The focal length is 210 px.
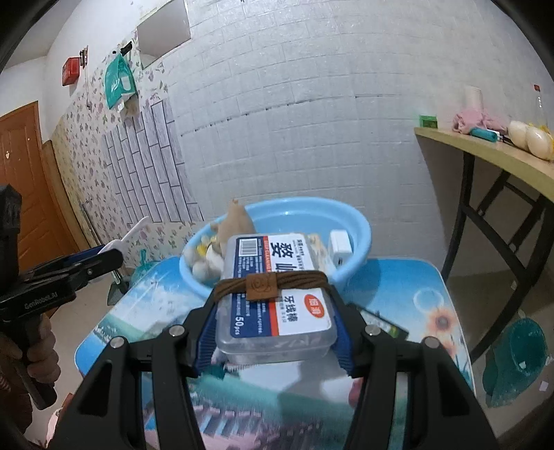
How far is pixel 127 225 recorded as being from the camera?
1141 mm

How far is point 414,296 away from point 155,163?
1055mm

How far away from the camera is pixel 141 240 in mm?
1164

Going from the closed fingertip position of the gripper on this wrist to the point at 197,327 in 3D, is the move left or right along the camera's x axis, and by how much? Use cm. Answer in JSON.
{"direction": "left", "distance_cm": 3.3}

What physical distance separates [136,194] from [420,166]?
1.320 m

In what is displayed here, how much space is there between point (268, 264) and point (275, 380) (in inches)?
6.17

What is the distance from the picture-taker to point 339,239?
10.72 inches

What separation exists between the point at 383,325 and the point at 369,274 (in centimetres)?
11.8

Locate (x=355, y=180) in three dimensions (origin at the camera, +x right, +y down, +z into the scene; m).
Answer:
(0.274, -0.183, 0.676)

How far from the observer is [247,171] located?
0.764 metres

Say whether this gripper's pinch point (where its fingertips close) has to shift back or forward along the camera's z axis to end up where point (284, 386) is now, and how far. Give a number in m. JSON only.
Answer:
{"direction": "forward", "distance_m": 0.048}

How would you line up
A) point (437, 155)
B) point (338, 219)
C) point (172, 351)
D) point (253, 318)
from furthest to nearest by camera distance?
1. point (437, 155)
2. point (338, 219)
3. point (253, 318)
4. point (172, 351)

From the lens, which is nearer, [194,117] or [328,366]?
[328,366]

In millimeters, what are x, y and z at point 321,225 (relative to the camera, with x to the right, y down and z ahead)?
(76, -14, 347)

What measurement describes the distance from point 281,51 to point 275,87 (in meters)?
0.137

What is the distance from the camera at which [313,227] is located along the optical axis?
35.7 cm

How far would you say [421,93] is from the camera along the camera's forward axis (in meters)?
0.446

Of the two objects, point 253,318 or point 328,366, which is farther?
point 328,366

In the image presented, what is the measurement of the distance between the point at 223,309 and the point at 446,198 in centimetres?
84.7

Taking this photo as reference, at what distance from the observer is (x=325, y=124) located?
0.606 metres

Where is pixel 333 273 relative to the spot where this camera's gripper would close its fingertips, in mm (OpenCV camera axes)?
(51, -1, 52)

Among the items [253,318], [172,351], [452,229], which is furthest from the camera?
[452,229]

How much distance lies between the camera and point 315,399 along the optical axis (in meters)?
0.157

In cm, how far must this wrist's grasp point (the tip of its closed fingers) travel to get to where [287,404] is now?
13.3

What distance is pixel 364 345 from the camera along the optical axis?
68 mm

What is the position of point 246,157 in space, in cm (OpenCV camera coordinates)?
(-10.4, -27.7, 73.6)

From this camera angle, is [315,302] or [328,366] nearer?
[315,302]
